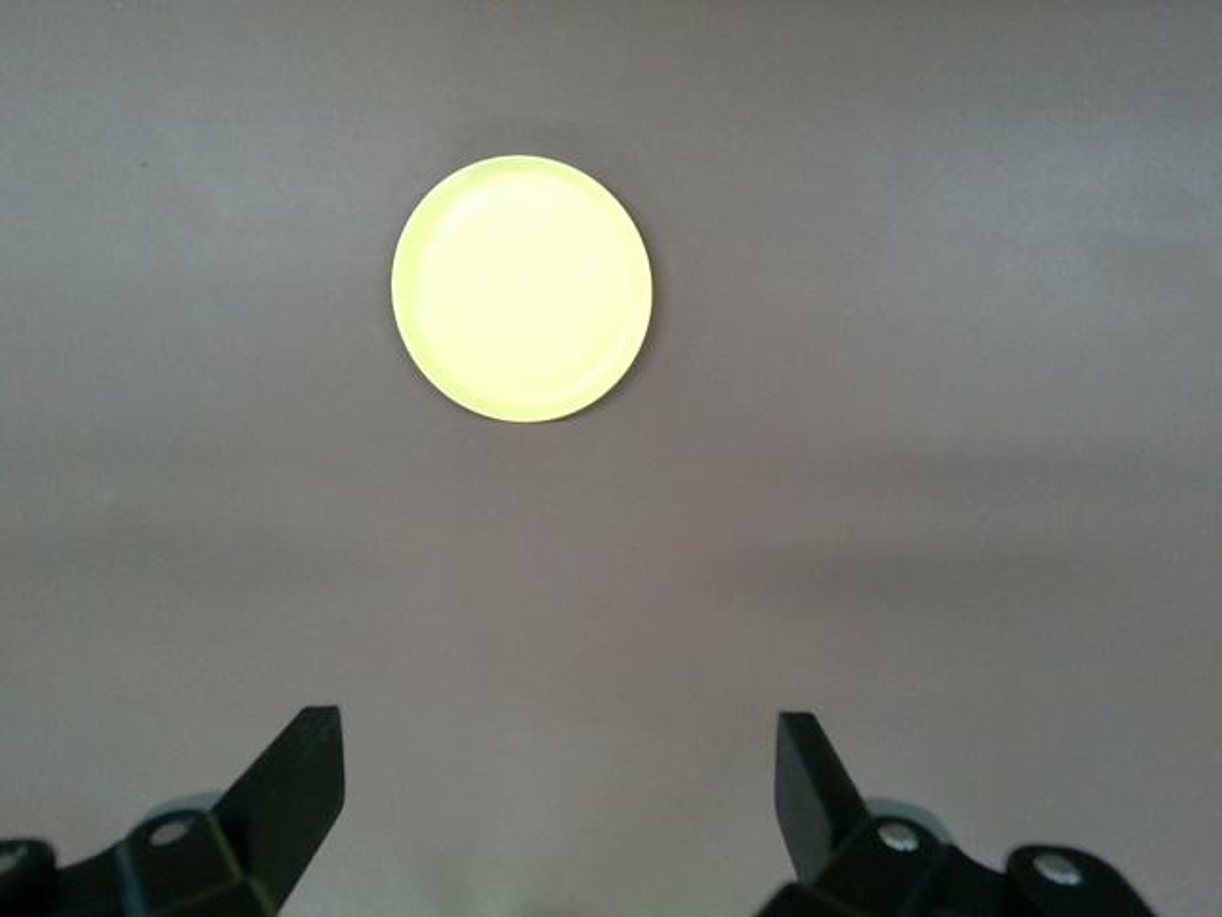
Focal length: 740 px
Give me the width of the yellow plate seen at (520, 289), please. -> around 19 centimeters
